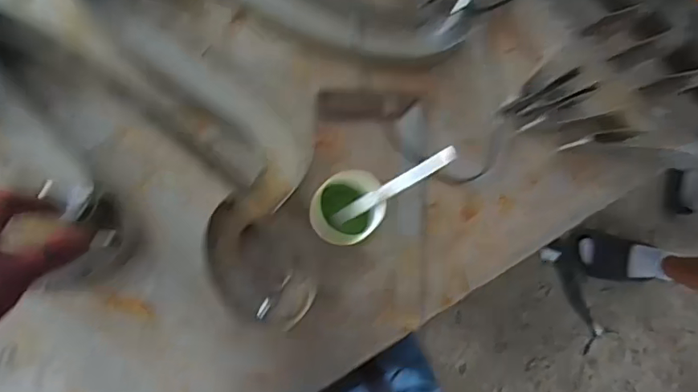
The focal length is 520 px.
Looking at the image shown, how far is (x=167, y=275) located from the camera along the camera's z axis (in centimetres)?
51.9

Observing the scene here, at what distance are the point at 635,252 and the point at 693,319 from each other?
0.300m

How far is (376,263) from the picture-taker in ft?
1.807

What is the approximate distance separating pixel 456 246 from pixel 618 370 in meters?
1.076

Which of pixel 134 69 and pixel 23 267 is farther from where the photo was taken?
pixel 134 69

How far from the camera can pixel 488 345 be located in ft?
4.329

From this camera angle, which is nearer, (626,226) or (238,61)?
(238,61)

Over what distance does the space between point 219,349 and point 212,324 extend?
2.6 cm

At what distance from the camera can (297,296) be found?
537 mm

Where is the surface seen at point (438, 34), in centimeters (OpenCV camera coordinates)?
(9.8, -17.6, 57.7)

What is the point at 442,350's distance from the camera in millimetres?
1280

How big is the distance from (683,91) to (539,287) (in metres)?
0.851

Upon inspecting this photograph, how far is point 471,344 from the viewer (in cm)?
130.4

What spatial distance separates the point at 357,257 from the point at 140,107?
0.269 meters

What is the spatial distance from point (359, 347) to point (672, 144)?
1.402 ft

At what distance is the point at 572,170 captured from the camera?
589mm

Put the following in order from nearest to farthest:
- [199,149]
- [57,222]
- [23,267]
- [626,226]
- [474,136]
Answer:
1. [23,267]
2. [57,222]
3. [199,149]
4. [474,136]
5. [626,226]

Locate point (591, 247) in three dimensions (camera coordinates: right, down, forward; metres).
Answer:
(0.631, 0.134, 1.353)

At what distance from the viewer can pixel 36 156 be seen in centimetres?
50.9

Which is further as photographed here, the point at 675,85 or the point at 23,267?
the point at 675,85

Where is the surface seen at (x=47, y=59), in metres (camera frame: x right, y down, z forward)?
(-0.291, -0.132, 0.511)

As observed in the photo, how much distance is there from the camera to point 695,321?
1414 millimetres

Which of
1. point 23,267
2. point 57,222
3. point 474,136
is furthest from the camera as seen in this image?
point 474,136
